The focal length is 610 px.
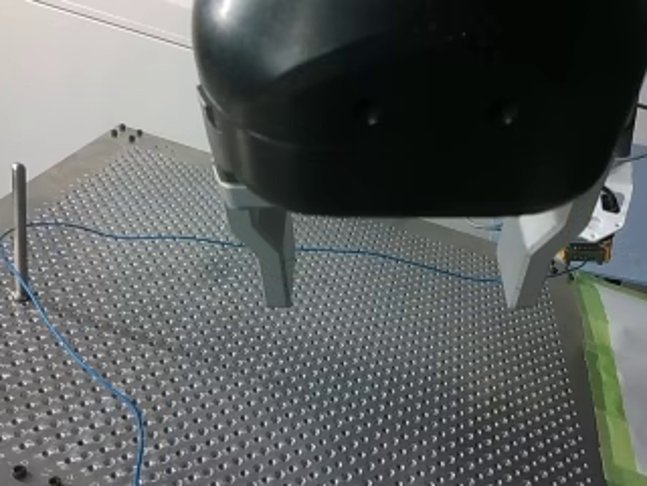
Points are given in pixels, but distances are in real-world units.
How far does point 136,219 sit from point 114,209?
3.5 cm

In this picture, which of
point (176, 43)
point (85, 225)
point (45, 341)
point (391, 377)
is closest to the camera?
point (45, 341)

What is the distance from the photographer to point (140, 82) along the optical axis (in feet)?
5.027

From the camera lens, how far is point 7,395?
22.07 inches

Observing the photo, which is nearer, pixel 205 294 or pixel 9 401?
pixel 9 401

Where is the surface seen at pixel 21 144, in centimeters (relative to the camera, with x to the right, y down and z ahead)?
(-80.0, -25.9, 168.9)

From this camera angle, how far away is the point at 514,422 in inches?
26.75

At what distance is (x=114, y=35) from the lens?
1.487 meters

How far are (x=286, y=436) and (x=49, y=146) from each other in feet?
4.447

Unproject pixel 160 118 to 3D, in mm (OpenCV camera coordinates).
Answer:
(-405, -310, 1570)

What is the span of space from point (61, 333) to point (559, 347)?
0.621m

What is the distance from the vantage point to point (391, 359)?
723 millimetres

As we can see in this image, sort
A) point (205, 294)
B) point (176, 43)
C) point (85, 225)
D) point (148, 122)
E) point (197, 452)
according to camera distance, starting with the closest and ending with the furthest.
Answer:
point (197, 452), point (205, 294), point (85, 225), point (176, 43), point (148, 122)

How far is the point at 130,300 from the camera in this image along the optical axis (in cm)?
70.6

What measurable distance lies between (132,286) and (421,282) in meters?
0.396

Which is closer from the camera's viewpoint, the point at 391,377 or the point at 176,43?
the point at 391,377

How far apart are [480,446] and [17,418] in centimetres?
44.4

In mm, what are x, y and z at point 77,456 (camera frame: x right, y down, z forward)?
(-206, 180, 524)

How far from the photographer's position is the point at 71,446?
53.1 cm

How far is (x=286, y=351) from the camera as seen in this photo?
693 millimetres

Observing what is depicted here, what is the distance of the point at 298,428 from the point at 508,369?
30.0 cm

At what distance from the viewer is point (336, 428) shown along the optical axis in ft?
2.013

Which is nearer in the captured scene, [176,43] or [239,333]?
[239,333]
